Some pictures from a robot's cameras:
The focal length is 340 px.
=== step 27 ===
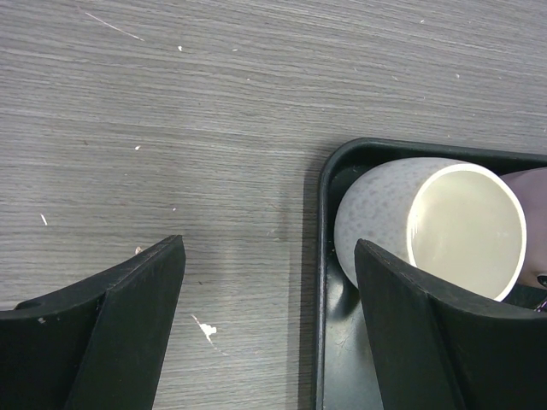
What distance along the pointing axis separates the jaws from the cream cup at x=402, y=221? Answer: About 1.6cm.
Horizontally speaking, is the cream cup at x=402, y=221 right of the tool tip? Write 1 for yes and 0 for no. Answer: 1
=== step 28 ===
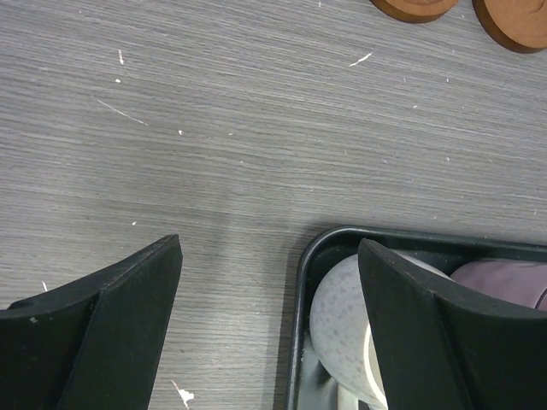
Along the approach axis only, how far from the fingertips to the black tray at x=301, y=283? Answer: 2.4cm along the approach axis.
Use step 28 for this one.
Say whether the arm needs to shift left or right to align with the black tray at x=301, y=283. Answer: Right!
